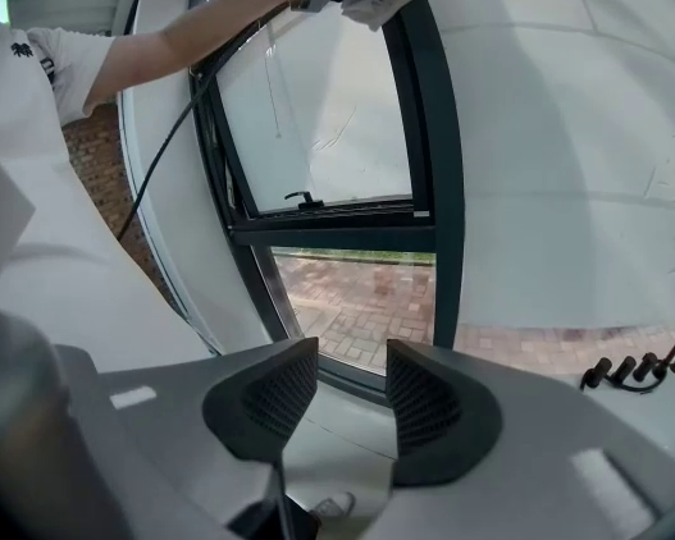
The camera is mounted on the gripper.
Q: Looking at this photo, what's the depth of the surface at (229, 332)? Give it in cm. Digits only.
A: 86.7
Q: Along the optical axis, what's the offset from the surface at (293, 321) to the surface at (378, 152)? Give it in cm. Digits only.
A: -73.8
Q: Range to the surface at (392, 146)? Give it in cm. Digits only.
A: 41.5
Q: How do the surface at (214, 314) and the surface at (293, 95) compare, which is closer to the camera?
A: surface at (293, 95)
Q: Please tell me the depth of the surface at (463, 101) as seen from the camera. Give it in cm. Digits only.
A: 23.7
